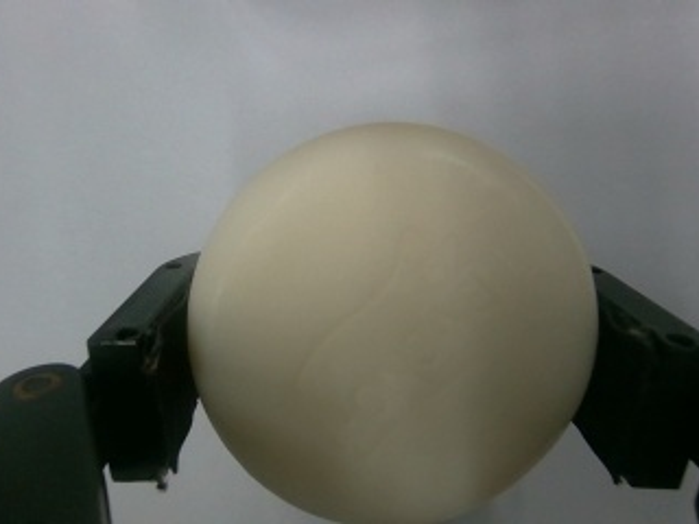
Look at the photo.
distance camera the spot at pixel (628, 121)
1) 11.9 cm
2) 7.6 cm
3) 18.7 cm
1
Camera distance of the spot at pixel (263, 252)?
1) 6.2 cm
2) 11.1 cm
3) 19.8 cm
1
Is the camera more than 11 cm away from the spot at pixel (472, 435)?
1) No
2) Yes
1
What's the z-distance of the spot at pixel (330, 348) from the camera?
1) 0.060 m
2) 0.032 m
1
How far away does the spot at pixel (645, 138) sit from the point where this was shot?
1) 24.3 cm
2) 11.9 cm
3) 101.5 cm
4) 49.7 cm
2
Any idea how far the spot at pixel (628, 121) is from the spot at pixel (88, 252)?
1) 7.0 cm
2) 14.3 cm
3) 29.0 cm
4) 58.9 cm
2
